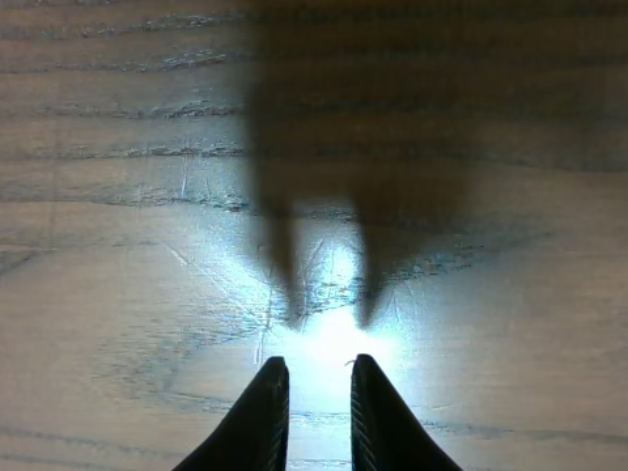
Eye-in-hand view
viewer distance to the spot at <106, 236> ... 99mm
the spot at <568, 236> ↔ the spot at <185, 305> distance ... 90mm
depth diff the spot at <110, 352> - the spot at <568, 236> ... 29mm
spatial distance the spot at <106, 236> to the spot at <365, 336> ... 67mm
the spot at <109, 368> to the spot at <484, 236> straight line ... 106mm
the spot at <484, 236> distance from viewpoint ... 90mm
